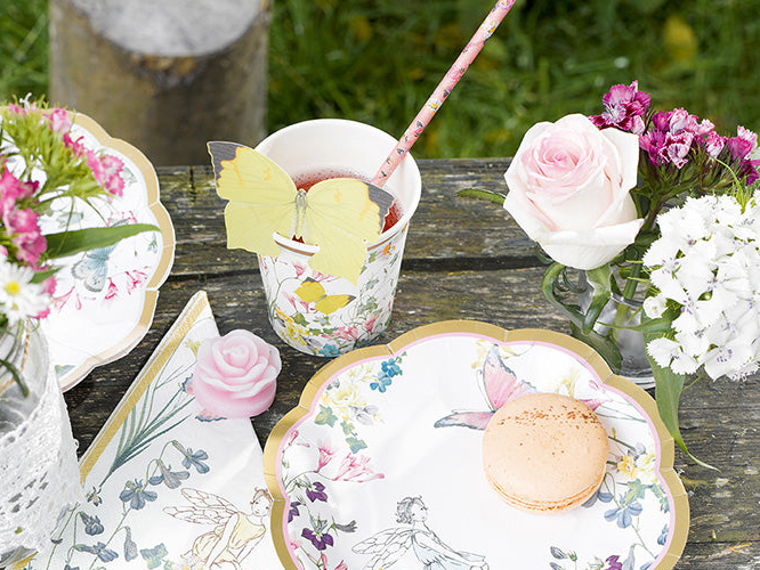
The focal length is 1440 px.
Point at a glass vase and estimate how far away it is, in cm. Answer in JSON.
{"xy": [621, 331], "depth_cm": 61.7}
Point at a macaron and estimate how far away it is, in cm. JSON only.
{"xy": [544, 453], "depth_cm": 59.2}
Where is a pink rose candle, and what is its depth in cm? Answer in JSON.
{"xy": [236, 374], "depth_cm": 61.0}
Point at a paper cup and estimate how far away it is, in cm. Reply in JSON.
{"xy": [298, 255], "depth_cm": 58.6}
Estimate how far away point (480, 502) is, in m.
0.612
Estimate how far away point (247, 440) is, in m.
0.626
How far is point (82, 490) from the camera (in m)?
0.607
